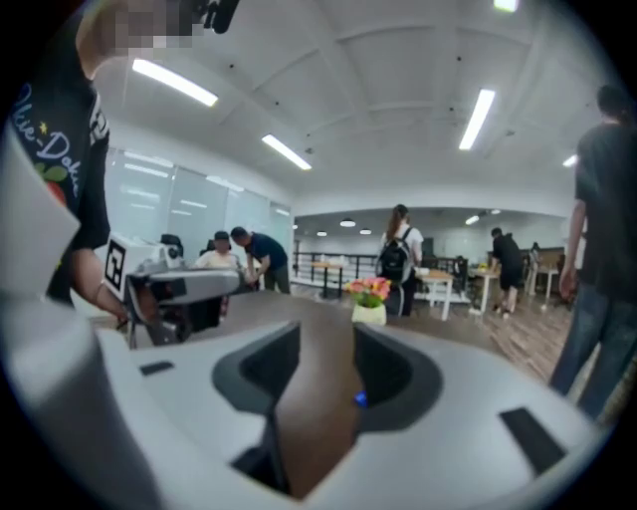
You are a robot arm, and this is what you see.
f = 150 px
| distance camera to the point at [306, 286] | 14 feet |
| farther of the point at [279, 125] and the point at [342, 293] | The point at [342, 293] |
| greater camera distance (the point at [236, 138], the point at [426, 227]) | The point at [426, 227] |
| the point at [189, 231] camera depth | 7 feet |
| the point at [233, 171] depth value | 9 feet |
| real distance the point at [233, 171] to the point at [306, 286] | 11 feet |
